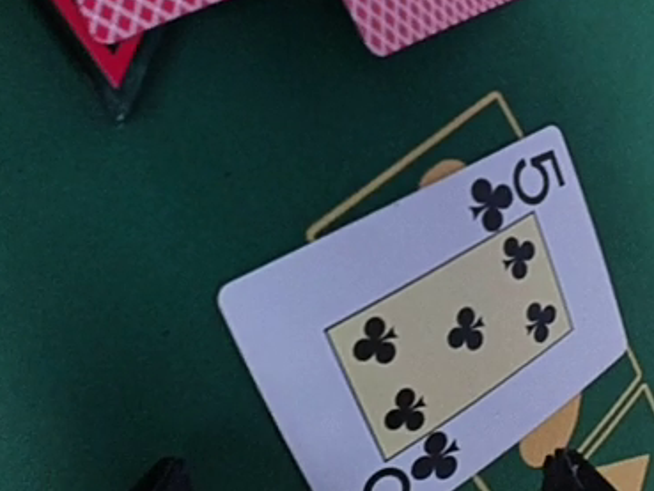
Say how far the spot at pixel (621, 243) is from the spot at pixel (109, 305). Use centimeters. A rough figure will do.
12 cm
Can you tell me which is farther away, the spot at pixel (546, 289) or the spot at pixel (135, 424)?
The spot at pixel (546, 289)
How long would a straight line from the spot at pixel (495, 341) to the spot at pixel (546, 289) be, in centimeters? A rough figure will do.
2 cm
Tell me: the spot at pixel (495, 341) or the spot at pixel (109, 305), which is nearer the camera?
The spot at pixel (109, 305)
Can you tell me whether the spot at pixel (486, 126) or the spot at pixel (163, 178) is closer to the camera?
The spot at pixel (163, 178)
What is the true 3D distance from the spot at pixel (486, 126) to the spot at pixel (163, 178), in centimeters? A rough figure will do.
7 cm
